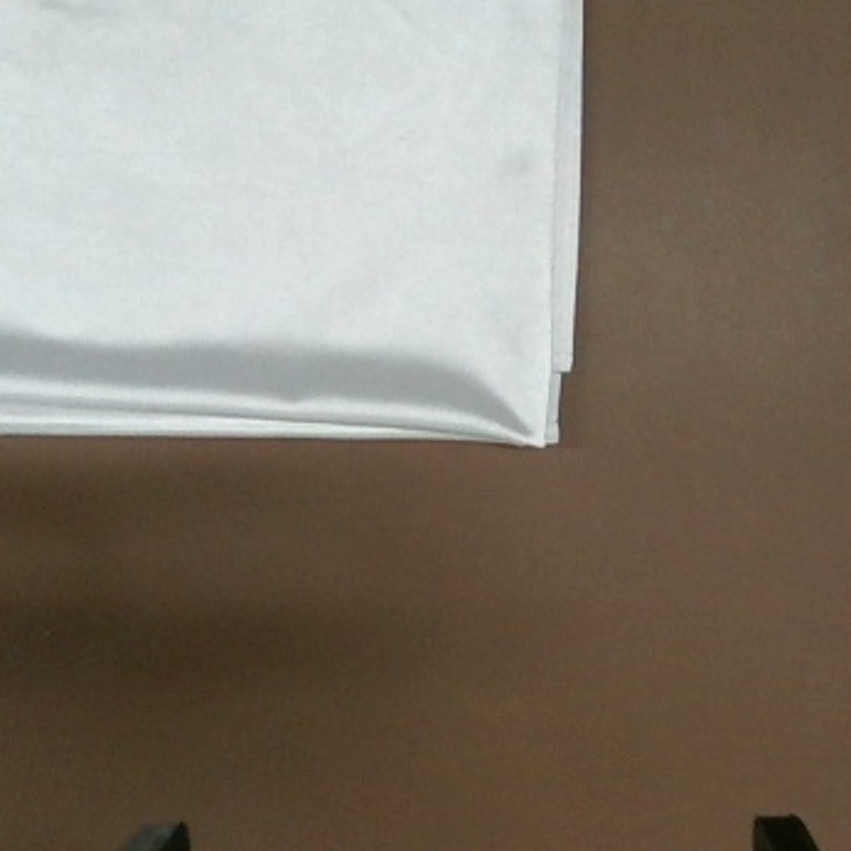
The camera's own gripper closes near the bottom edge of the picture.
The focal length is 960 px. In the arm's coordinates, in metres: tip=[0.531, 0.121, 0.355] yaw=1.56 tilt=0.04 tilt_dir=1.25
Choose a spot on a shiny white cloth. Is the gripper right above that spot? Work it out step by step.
Shiny white cloth: at (180, 161)
Where the gripper would land: (486, 513)
Gap right in the picture ≈ -0.151 m
Gap up in the picture ≈ 0.184 m
Picture right, in the arm's axes = (cos(yaw), sin(yaw)) = (cos(1.56), sin(1.56)) = (0.011, 1.000)
Picture up, in the arm's axes = (-sin(yaw), cos(yaw)) = (-1.000, 0.011)
Move = gap right × picture right + gap up × picture up = -0.151 × (0.011, 1.000) + 0.184 × (-1.000, 0.011) = (-0.186, -0.149) m
Target = tip + move = (0.531, 0.121) + (-0.186, -0.149) = (0.345, -0.028) m
Length of the move = √((-0.186)² + (-0.149)²) = 0.238 m
Lined up (within 0.02 m)? 0.238 ≥ 0.02, so no
